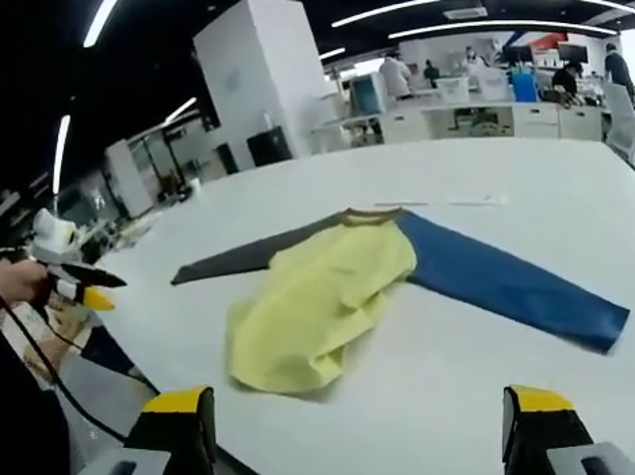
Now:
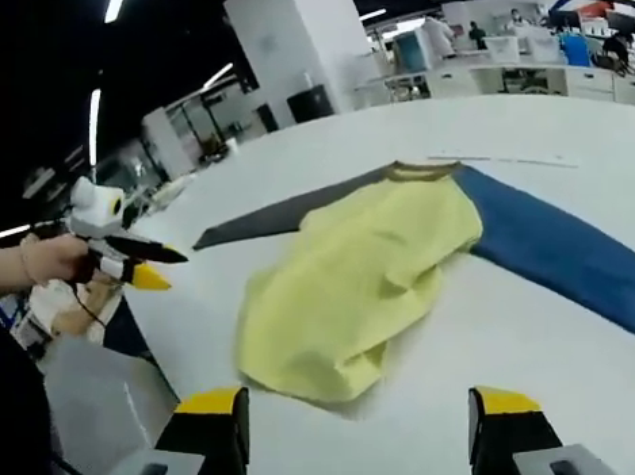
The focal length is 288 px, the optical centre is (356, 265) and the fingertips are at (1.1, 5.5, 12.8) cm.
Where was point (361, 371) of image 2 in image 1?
[327, 367]
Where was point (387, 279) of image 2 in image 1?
[342, 302]
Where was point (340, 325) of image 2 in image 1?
[308, 338]
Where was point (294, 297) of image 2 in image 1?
[271, 319]
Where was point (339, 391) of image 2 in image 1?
[313, 381]
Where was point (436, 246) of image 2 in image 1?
[380, 277]
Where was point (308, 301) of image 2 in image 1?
[281, 322]
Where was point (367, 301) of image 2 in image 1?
[327, 318]
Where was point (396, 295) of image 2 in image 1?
[349, 314]
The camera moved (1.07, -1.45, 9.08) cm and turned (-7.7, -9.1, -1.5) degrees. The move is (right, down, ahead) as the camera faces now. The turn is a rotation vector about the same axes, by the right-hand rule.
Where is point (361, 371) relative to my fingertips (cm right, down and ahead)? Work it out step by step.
Match in image 1: (327, 367)
Lens distortion: small
Corrected for the turn = (327, 367) rotated by (7.7, 9.1, 1.5) degrees = (371, 325)
Disparity in y = 325 - 371 = -46 px
Pixels from centre = 325 - 265 = 60 px
Depth = (focal length * move down - pixels from centre * move ahead) / disparity = (288 * (-1.45) - 60 * 9.08) / (-46) = (-417.6 - 544.8) / (-46) = -962.4 / (-46) = 20.9 cm
Right of the camera: about 0.4 cm
Down from the camera: about 8.1 cm
Offset = (right, down, depth) - fingertips = (0.4, 8.1, 20.9) - (1.1, 5.5, 12.8) = (-0.7, 2.6, 8.1) cm
Between the fingers? no
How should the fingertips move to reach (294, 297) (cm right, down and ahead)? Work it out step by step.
Match in image 1: (271, 319)
Lens distortion: too large to triangulate
Depth: about 30.4 cm
Right of the camera: about -6.7 cm
Down from the camera: about 3.4 cm
Offset = (right, down, depth) - fingertips = (-6.7, 3.4, 30.4) - (1.1, 5.5, 12.8) = (-7.8, -2.1, 17.6) cm
Between the fingers? no
